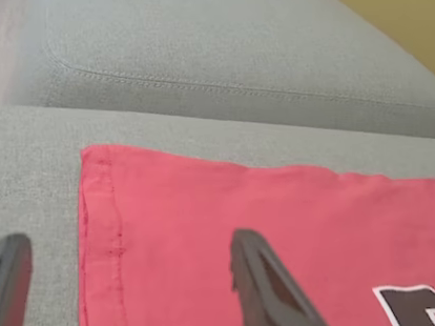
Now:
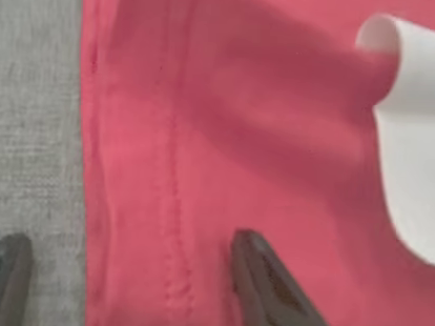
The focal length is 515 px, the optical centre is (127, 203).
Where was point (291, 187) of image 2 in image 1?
out of view
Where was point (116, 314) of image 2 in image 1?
out of view
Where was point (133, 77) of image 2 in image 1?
out of view
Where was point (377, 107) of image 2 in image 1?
out of view
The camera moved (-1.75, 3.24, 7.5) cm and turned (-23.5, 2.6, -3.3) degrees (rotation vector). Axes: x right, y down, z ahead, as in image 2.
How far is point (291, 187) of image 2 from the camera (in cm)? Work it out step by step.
Match in image 1: out of view, so can't triangulate
Estimated depth ≈ 11.9 cm
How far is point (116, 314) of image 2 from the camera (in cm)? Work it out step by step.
Match in image 1: out of view, so can't triangulate
Estimated depth ≈ 9.6 cm
